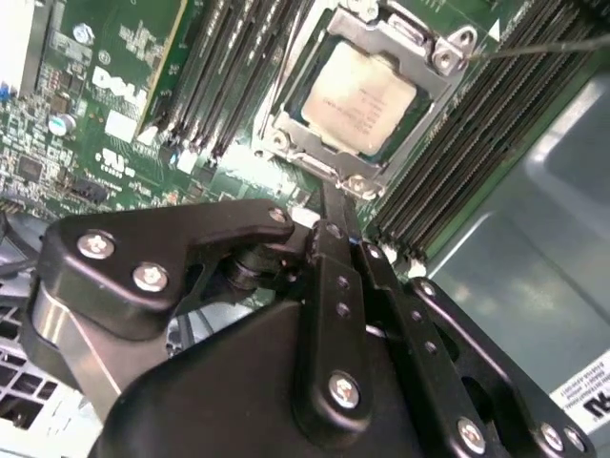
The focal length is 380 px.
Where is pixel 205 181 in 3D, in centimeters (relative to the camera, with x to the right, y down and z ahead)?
(-5.3, -2.4, 20.3)

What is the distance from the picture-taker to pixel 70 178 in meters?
0.202

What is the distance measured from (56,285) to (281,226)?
6.5 centimetres

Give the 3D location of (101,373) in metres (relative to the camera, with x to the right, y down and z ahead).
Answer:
(-0.035, 0.025, 0.064)

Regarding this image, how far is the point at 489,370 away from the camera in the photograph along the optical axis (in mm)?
100

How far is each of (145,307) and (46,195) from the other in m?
0.183

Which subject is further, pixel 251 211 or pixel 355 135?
pixel 355 135

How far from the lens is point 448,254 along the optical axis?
8.64 inches

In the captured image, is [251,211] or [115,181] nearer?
[251,211]

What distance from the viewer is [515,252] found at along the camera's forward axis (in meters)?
0.177

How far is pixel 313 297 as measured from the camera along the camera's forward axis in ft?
0.285

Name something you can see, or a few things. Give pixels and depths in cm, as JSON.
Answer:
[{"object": "metal-framed socket", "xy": [286, 134], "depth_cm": 18.6}, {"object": "cpu", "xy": [360, 95], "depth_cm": 17.4}]

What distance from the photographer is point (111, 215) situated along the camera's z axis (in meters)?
0.081

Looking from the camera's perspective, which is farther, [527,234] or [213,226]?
[527,234]

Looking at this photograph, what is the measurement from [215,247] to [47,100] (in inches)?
5.87

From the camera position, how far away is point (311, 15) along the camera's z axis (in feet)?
0.536

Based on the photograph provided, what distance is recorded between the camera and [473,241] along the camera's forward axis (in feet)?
0.675

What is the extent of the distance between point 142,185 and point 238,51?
3.49 inches
